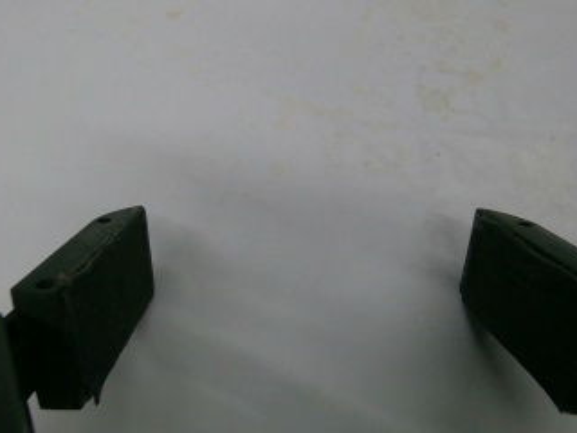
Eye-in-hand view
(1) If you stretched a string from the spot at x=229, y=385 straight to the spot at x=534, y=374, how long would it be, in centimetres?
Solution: 6.3 cm.
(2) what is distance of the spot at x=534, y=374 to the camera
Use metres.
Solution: 0.072 m.
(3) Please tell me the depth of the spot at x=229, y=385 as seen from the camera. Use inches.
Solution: 3.7 in.
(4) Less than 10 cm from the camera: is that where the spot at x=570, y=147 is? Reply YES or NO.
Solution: NO.
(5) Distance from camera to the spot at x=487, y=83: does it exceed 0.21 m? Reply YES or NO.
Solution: NO.
